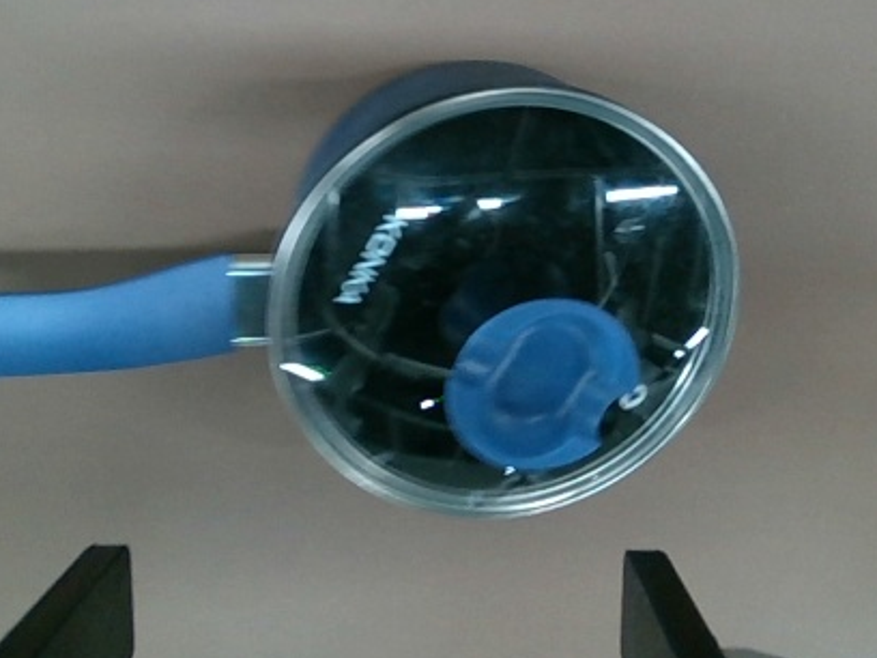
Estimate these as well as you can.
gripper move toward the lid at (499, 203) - Right by 3.3 centimeters, up by 6.7 centimeters, forward by 12.7 centimeters.
